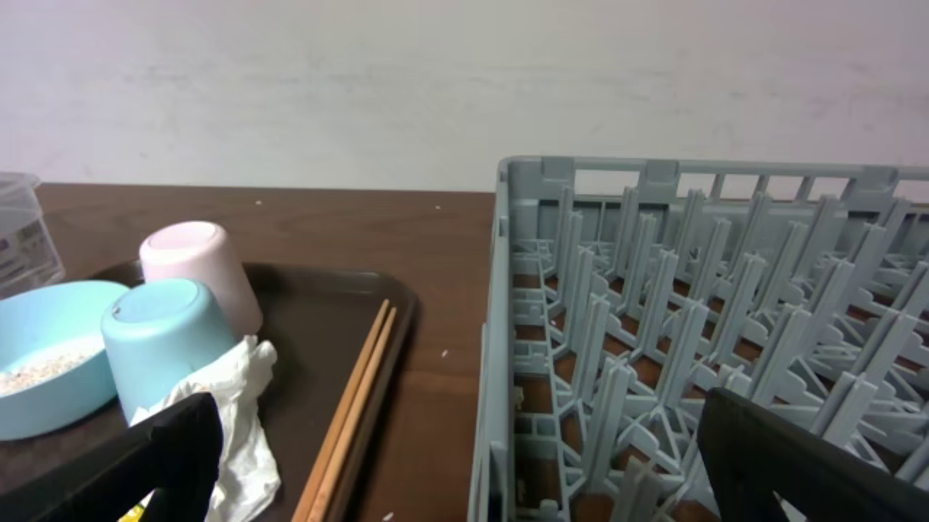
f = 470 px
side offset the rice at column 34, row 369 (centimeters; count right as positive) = -30.0
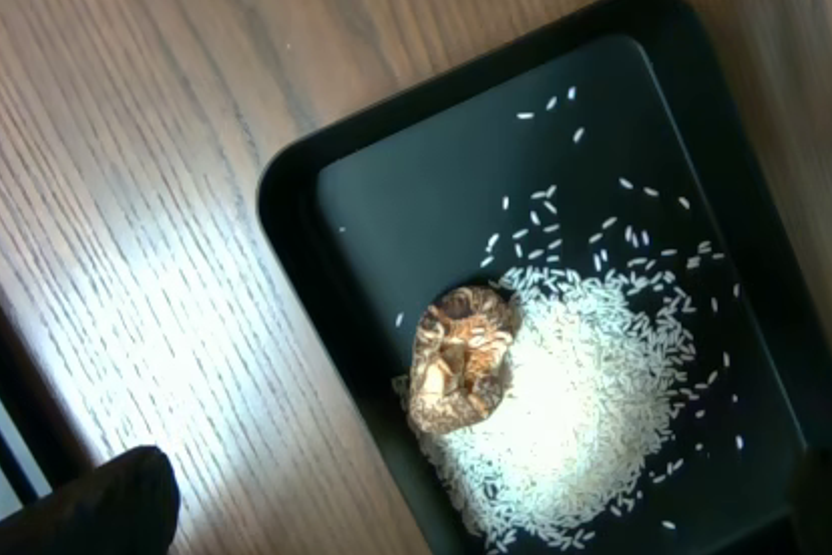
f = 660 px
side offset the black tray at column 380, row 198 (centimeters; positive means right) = -4.5
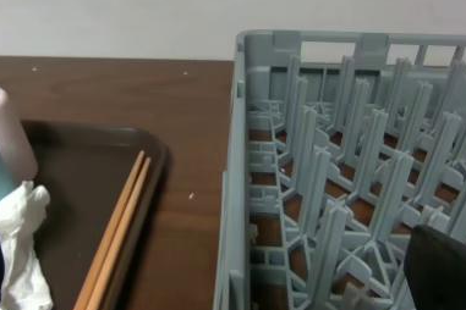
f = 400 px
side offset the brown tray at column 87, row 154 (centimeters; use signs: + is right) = -12.0
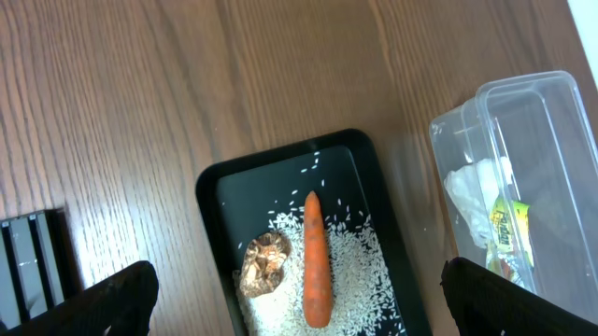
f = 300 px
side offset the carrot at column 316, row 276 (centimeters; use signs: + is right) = 1.6
